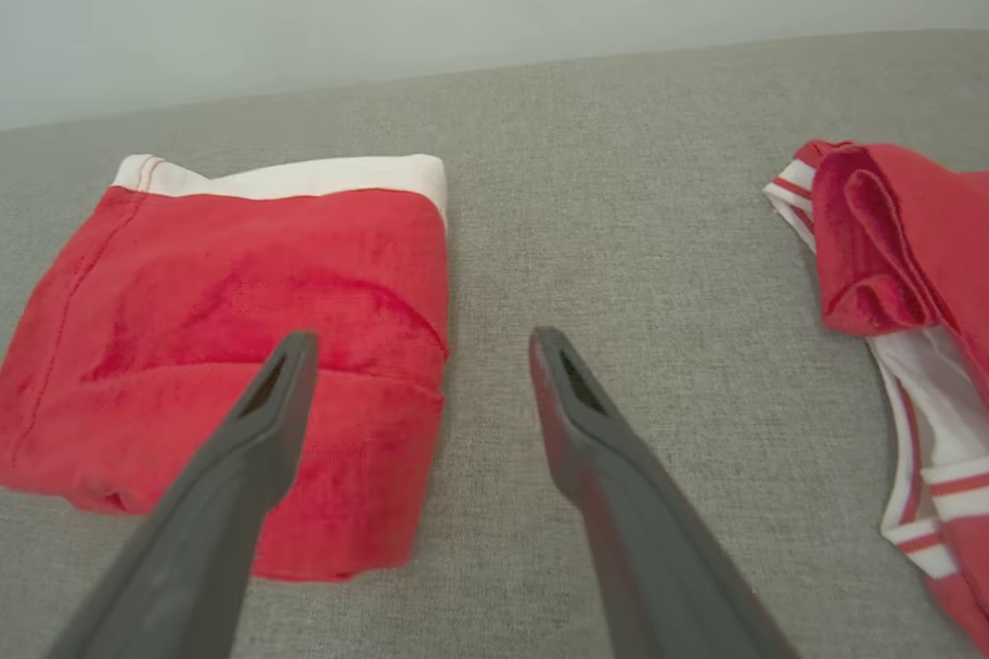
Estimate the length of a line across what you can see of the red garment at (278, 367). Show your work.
Real span ≈ 16.1 cm
Endpoints: (1, 367), (442, 367)
Span in pixels = 442 - 1 = 441 px
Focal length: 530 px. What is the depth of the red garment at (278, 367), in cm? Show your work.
Distance from the camera = focal length * real span / span in pixels = 530 * 16.1 / 441 = 19.3 cm
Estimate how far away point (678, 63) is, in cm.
32.9
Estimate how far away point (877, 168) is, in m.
0.179
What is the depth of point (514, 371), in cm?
20.9
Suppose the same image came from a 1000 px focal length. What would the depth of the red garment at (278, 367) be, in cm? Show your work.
Distance from the camera = focal length * real span / span in pixels = 1000 * 16.1 / 441 = 36.5 cm
